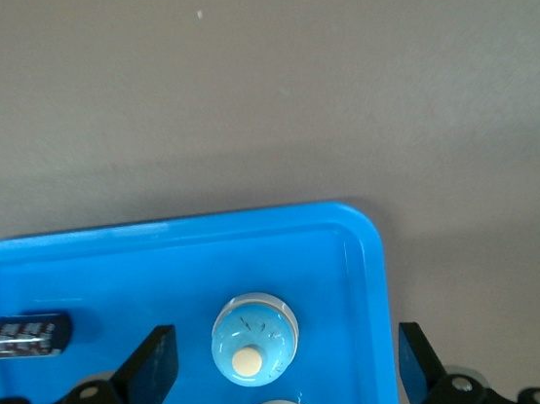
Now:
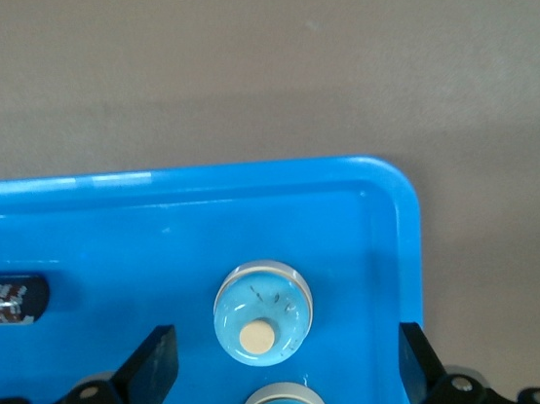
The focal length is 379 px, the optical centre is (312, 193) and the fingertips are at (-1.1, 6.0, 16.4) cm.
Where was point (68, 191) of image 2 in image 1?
[88, 241]
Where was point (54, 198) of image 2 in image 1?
[76, 247]
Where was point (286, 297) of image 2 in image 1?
[271, 325]
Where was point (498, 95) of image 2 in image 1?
[451, 140]
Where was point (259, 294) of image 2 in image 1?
[248, 324]
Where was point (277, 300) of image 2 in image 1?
[263, 329]
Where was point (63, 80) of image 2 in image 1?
[79, 147]
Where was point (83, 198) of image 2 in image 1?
[99, 247]
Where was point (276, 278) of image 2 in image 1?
[263, 309]
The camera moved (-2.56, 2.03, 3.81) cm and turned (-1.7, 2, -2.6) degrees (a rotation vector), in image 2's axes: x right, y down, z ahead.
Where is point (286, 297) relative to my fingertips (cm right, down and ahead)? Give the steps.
Same point in image 1: (271, 325)
Lens distortion: small
Corrected for the turn = (271, 325) rotated by (1.7, -2, 2.6) degrees = (252, 311)
Shift in x = 252 - 286 = -34 px
Pixels from centre = 252 - 312 = -60 px
Depth = (focal length * move right - pixels from centre * move ahead) / shift = (379 * (-2.56) - (-60) * 3.81) / (-34) = (-970.24 - (-228.6)) / (-34) = -741.64 / (-34) = 21.8 cm
Right of the camera = (x - centre x) * depth / focal length = (286 - 312) * 21.8 / 379 = -1.5 cm
Down from the camera = (y - centre y) * depth / focal length = (297 - 193) * 21.8 / 379 = 6.0 cm
Offset = (right, down, depth) - fingertips = (-1.5, 6.0, 21.8) - (-1.1, 6.0, 16.4) = (-0.4, 0.0, 5.4) cm
Is that point where the fingertips would close? no
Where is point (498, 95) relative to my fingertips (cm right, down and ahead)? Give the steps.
Same point in image 1: (451, 140)
Lens distortion: small
Corrected for the turn = (451, 140) rotated by (1.7, -2, 2.6) degrees = (439, 135)
Shift in x = 439 - 498 = -59 px
Pixels from centre = 439 - 312 = 127 px
Depth = (focal length * move right - pixels from centre * move ahead) / shift = (379 * (-2.56) - 127 * 3.81) / (-59) = (-970.24 - 483.87) / (-59) = -1454.11 / (-59) = 24.6 cm
Right of the camera = (x - centre x) * depth / focal length = (498 - 312) * 24.6 / 379 = 12.1 cm
Down from the camera = (y - centre y) * depth / focal length = (95 - 193) * 24.6 / 379 = -6.4 cm
Offset = (right, down, depth) - fingertips = (12.1, -6.4, 24.6) - (-1.1, 6.0, 16.4) = (13.2, -12.4, 8.2) cm
Is that point where the fingertips would close? no
